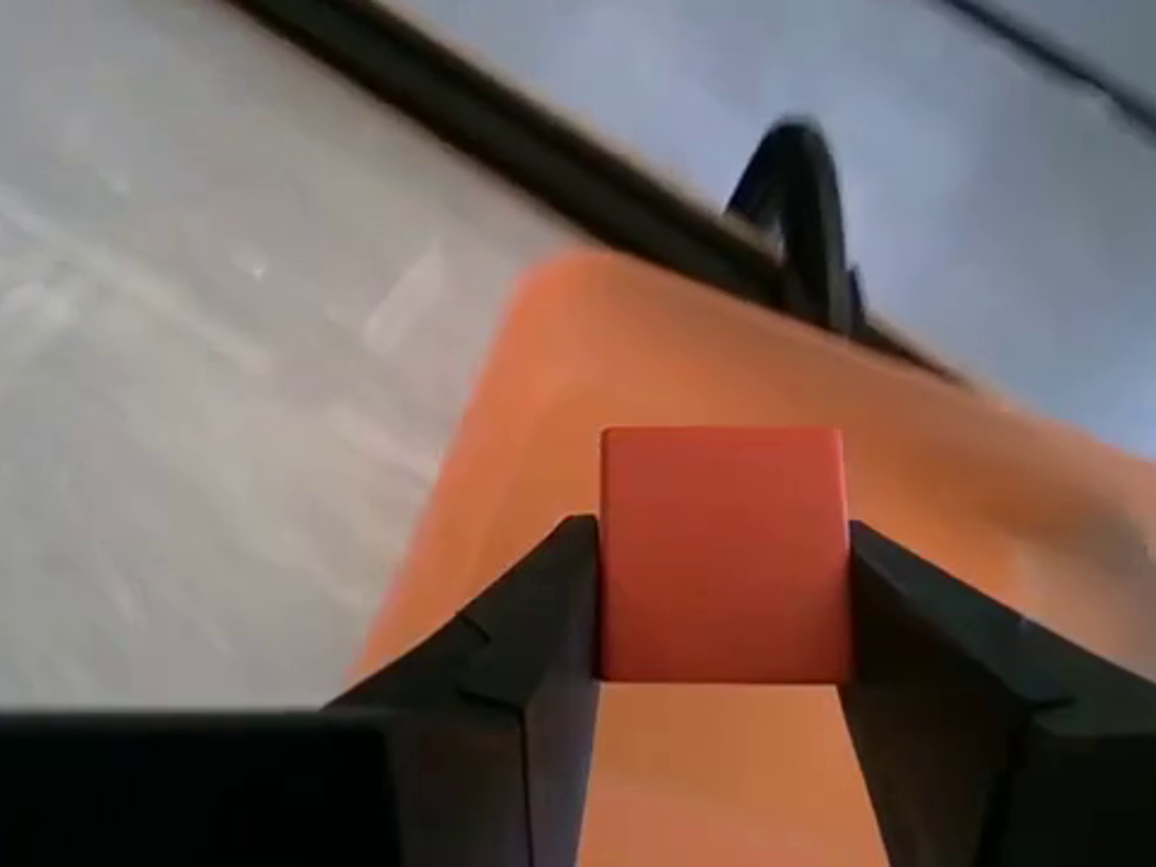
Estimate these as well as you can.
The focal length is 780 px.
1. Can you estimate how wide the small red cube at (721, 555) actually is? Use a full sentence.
The real-world width of the small red cube at (721, 555) is close to 2.9 cm.
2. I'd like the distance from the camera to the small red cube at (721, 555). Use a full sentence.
The small red cube at (721, 555) appears at a camera distance of 9.3 cm.
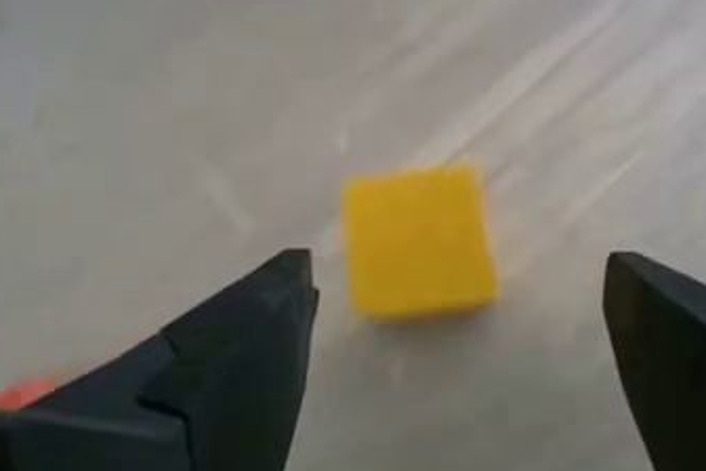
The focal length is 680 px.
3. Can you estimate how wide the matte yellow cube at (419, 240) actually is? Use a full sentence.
The real-world width of the matte yellow cube at (419, 240) is close to 3.1 cm.
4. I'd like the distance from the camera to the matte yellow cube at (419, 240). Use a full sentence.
The matte yellow cube at (419, 240) appears at a camera distance of 14.9 cm.
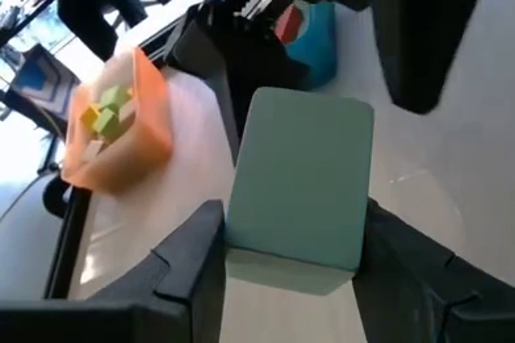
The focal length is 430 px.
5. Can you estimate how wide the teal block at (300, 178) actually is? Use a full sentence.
The real-world width of the teal block at (300, 178) is close to 2.8 cm.
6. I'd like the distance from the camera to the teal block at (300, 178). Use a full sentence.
The teal block at (300, 178) appears at a camera distance of 9.2 cm.
